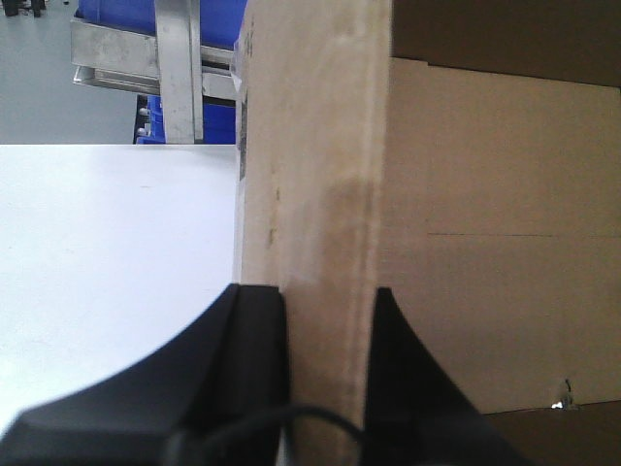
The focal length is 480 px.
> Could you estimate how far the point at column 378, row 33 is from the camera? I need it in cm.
7.2 cm
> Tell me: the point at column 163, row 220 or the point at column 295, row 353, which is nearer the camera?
the point at column 295, row 353
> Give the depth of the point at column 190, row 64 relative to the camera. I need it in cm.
63.9 cm
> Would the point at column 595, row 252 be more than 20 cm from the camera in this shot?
yes
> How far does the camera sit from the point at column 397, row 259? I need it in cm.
36.2 cm
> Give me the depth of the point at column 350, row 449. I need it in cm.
7.2 cm
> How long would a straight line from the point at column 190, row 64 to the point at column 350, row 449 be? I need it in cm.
62.9 cm
